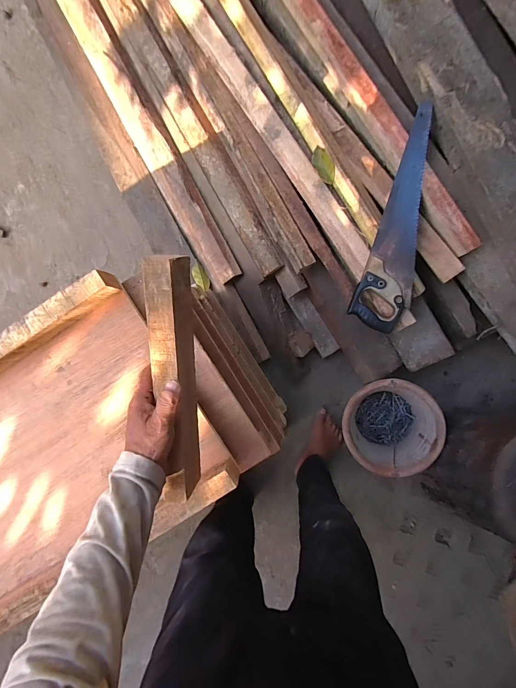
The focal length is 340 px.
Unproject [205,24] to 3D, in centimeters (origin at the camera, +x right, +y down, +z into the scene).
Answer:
(-12.7, -77.0, 82.1)

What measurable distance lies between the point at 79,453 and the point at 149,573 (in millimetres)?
779

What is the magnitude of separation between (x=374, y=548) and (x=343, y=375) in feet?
1.83

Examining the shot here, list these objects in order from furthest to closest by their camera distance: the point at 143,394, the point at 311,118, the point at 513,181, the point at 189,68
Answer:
the point at 189,68 > the point at 311,118 > the point at 513,181 > the point at 143,394

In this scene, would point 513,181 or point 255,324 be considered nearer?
point 513,181

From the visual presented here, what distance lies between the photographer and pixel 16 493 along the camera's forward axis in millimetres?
622

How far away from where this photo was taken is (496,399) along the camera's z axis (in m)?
1.01

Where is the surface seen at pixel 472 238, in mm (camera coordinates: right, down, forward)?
(470, -231, 749)

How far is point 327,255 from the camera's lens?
2.779 feet

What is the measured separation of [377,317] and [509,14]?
2.130ft

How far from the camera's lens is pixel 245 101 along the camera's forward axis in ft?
2.71

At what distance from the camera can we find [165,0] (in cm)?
85.5

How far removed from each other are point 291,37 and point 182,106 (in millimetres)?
324

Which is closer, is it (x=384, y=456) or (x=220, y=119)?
(x=220, y=119)

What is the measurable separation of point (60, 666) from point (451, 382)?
3.612 ft

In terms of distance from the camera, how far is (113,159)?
1.03m

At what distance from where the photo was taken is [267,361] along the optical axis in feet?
3.49

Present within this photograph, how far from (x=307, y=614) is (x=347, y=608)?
67 mm

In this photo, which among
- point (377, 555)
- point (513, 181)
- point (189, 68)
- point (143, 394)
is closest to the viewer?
point (143, 394)

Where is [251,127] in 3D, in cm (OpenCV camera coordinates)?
(-1.7, -54.0, 85.1)

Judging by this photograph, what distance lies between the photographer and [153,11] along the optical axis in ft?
2.92

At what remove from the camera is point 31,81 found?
1122mm

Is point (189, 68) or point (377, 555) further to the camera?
point (377, 555)
